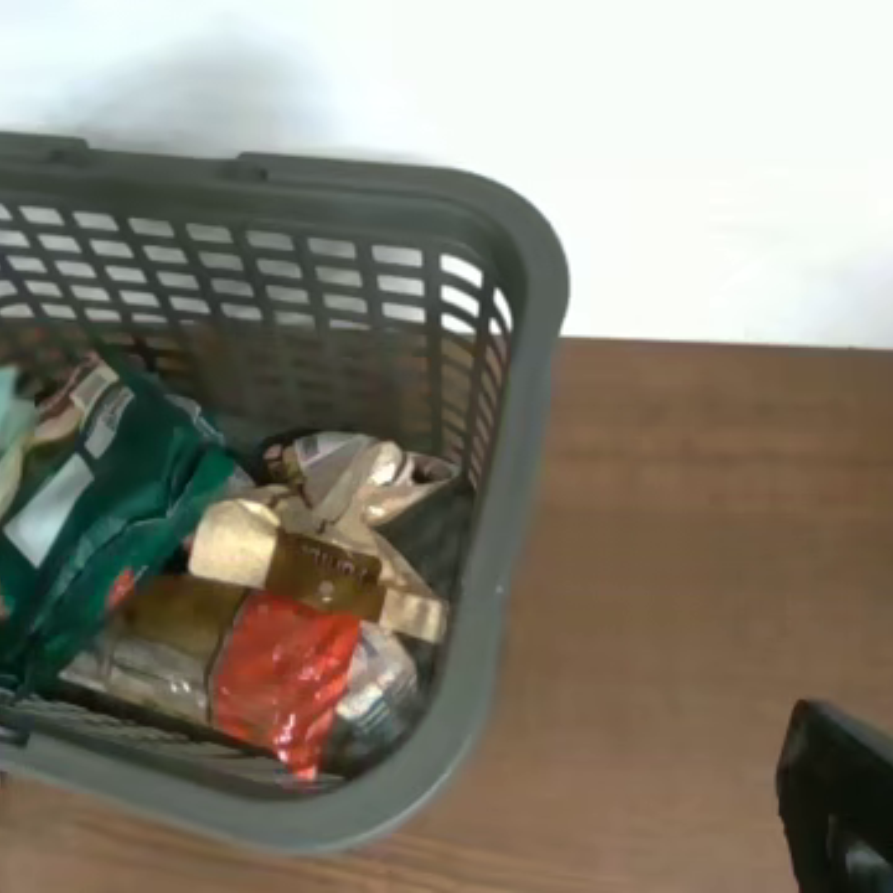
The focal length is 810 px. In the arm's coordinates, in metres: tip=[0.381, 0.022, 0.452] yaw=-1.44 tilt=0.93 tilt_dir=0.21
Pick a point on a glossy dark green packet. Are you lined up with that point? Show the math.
Glossy dark green packet: pixel (107, 509)
Where the gripper would land if lowered straight down: (468, 852)
Error right in the image ≈ -0.185 m
Error up in the image ≈ 0.161 m
Image right, in the arm's axes = (cos(yaw), sin(yaw)) = (cos(-1.44), sin(-1.44)) = (0.130, -0.991)
Image up, in the arm's axes = (-sin(yaw), cos(yaw)) = (0.991, 0.130)
Move = error right · image right + error up · image up = -0.185 · (0.130, -0.991) + 0.161 · (0.991, 0.130) = (0.136, 0.204) m
Target = tip + move = (0.381, 0.022) + (0.136, 0.204) = (0.517, 0.226) m
Distance to move = √(0.136² + 0.204²) = 0.245 m
Lined up (within 0.02 m)? 0.245 ≥ 0.02, so no
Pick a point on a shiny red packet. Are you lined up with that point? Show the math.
Shiny red packet: pixel (281, 683)
Where the gripper would land if lowered straight down: (468, 852)
Error right in the image ≈ -0.097 m
Error up in the image ≈ 0.081 m
Image right, in the arm's axes = (cos(yaw), sin(yaw)) = (cos(-1.44), sin(-1.44)) = (0.130, -0.991)
Image up, in the arm's axes = (-sin(yaw), cos(yaw)) = (0.991, 0.130)
Move = error right · image right + error up · image up = -0.097 · (0.130, -0.991) + 0.081 · (0.991, 0.130) = (0.068, 0.107) m
Target = tip + move = (0.381, 0.022) + (0.068, 0.107) = (0.449, 0.129) m
Distance to move = √(0.068² + 0.107²) = 0.127 m
Lined up (within 0.02 m)? 0.127 ≥ 0.02, so no
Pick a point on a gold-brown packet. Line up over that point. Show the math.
Gold-brown packet: pixel (318, 571)
Where the gripper would land if lowered straight down: (468, 852)
Error right in the image ≈ -0.076 m
Error up in the image ≈ 0.139 m
Image right, in the arm's axes = (cos(yaw), sin(yaw)) = (cos(-1.44), sin(-1.44)) = (0.130, -0.991)
Image up, in the arm's axes = (-sin(yaw), cos(yaw)) = (0.991, 0.130)
Move = error right · image right + error up · image up = -0.076 · (0.130, -0.991) + 0.139 · (0.991, 0.130) = (0.128, 0.093) m
Target = tip + move = (0.381, 0.022) + (0.128, 0.093) = (0.509, 0.115) m
Distance to move = √(0.128² + 0.093²) = 0.158 m
Already lined up (within 0.02 m)? 0.158 ≥ 0.02, so no
